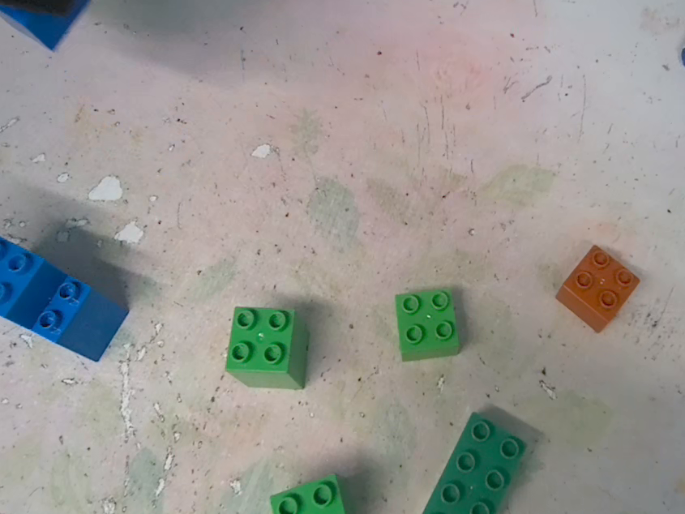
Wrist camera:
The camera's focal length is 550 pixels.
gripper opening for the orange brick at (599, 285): 3.1 centimetres
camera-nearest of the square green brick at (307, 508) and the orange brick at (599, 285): the square green brick
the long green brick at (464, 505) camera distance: 26.5 centimetres
